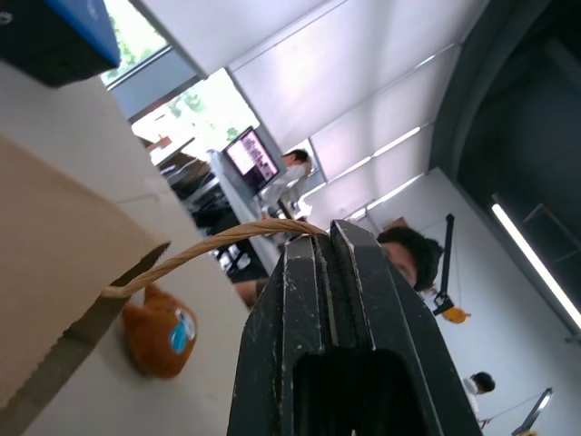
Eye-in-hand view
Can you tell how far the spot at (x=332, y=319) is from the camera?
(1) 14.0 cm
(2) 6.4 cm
2
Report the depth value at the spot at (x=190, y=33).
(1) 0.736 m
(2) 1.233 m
2
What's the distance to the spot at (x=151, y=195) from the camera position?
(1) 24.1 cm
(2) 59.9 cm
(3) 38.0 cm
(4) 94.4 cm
2
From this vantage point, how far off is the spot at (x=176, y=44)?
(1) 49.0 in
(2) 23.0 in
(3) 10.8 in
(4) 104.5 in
1
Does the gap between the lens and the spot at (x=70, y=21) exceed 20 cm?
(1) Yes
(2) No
1
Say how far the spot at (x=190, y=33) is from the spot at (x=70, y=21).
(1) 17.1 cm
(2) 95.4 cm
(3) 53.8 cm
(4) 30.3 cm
2
